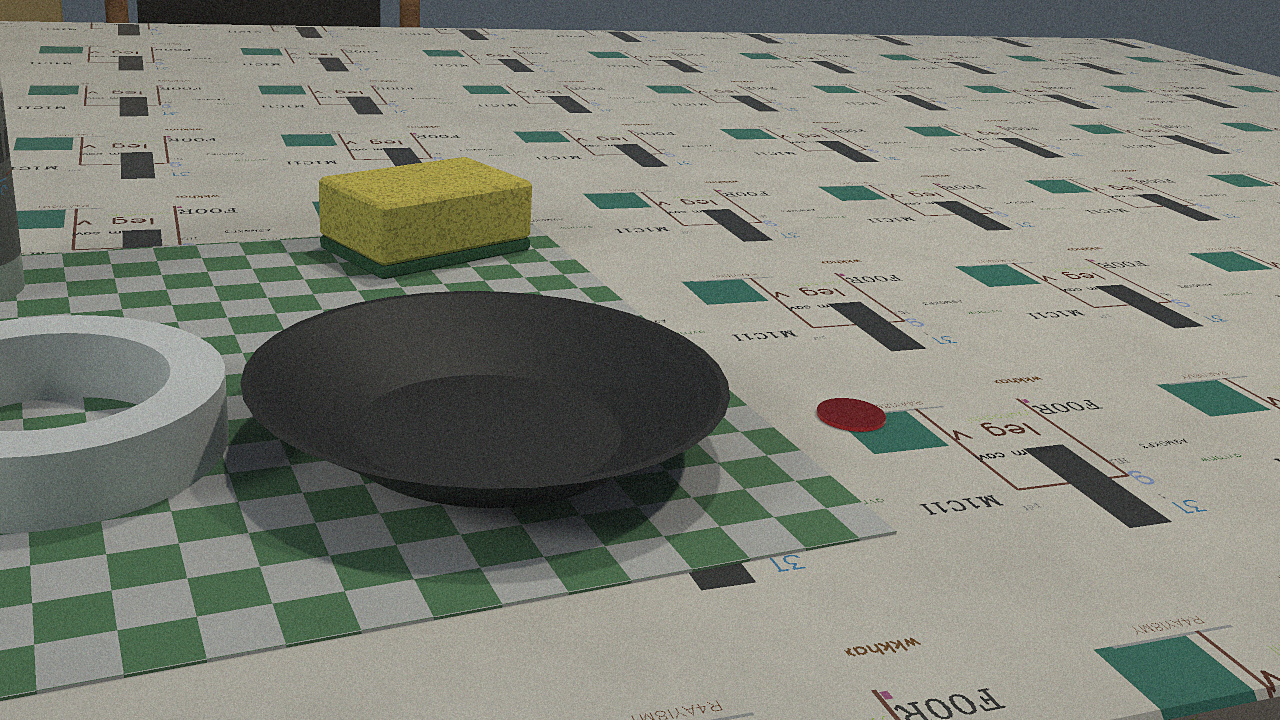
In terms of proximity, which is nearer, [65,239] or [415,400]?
[415,400]

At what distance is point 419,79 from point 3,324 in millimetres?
603

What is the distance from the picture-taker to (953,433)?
0.480 m

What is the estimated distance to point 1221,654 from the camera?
0.359 meters

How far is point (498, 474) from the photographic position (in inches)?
16.34

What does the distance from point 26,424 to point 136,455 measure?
7.7cm

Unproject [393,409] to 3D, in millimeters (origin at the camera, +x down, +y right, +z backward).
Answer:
(17, -86, -453)

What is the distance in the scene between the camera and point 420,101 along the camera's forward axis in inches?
36.98

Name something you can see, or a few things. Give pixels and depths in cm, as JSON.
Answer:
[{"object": "sponge", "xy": [424, 215], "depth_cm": 58.9}]

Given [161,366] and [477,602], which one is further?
[161,366]

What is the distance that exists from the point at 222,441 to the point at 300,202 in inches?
11.56

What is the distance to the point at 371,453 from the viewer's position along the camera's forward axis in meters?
0.422

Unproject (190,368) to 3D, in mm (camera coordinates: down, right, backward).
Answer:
(3, -146, -425)

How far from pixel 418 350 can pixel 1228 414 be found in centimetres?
31.7

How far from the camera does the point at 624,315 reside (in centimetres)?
49.7

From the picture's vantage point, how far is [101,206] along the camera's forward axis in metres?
0.659

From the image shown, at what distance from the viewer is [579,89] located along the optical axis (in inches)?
40.19
